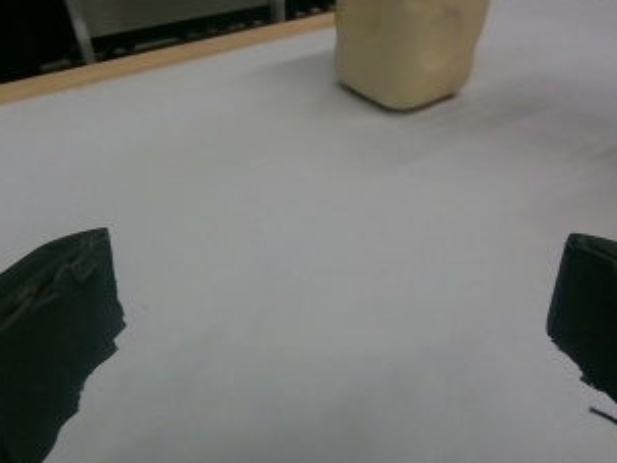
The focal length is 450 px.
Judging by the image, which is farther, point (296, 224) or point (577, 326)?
point (296, 224)

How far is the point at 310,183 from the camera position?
10.14 inches

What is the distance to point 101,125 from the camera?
0.996 feet

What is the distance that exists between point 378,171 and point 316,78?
13.4 centimetres

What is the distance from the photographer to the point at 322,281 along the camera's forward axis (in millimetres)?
203

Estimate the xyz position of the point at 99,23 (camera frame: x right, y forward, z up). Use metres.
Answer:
(-0.717, 1.490, 0.714)

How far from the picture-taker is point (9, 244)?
21.5 centimetres

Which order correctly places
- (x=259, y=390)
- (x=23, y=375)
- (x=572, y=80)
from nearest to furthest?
(x=23, y=375), (x=259, y=390), (x=572, y=80)

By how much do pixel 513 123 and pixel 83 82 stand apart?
366mm

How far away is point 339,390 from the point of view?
0.537 feet

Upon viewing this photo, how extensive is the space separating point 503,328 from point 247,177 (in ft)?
0.513

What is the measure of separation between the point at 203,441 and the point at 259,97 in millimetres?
256

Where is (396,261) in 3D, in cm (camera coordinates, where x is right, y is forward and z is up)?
(4.1, 21.3, -1.4)

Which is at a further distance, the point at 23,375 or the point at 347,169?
the point at 347,169

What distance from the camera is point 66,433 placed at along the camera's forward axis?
14.9 cm

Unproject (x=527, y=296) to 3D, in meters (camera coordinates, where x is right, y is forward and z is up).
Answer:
(0.096, 0.198, -0.028)

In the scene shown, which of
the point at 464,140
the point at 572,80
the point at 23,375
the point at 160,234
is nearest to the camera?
the point at 23,375

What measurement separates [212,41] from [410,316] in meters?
0.405

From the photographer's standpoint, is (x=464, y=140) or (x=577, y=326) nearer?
(x=577, y=326)

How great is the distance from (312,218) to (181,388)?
0.358ft

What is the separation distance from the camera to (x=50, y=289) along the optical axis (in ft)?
0.224

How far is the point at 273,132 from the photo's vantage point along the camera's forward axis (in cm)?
30.0

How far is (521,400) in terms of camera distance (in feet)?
0.533
